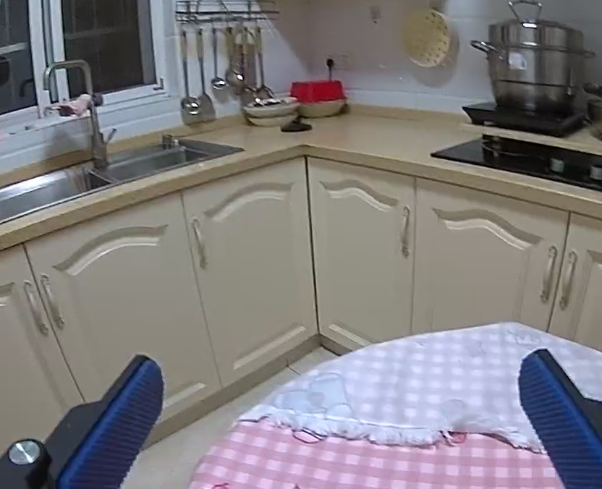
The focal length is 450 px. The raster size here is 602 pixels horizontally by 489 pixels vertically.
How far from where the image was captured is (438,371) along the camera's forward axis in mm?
500

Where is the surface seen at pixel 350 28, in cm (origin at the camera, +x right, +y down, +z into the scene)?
(20.0, -92.7, 175.0)

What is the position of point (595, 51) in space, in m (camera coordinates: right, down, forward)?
(0.887, -0.589, 1.046)

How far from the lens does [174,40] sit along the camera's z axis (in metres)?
1.55

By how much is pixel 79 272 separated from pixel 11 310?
0.646 feet

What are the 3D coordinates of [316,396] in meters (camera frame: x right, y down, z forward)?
(0.016, 0.172, 0.483)

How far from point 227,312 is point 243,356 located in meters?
0.19

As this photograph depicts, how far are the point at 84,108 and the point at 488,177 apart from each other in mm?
1149

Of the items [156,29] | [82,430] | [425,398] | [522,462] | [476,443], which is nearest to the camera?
[82,430]

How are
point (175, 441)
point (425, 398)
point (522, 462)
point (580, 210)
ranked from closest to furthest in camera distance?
point (522, 462) → point (425, 398) → point (580, 210) → point (175, 441)

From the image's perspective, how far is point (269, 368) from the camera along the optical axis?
4.951 ft

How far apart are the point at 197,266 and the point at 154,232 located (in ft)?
0.55

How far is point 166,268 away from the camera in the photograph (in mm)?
1139

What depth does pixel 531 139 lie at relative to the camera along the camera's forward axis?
933mm

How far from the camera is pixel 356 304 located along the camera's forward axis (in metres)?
1.42

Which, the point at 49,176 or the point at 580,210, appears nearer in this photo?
the point at 580,210

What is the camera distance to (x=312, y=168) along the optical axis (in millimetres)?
1361

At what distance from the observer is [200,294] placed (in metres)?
1.23

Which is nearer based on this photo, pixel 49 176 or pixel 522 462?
pixel 522 462

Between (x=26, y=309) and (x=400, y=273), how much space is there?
3.247 feet

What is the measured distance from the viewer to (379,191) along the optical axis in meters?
1.19

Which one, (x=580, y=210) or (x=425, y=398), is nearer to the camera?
(x=425, y=398)

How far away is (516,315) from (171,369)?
956 mm
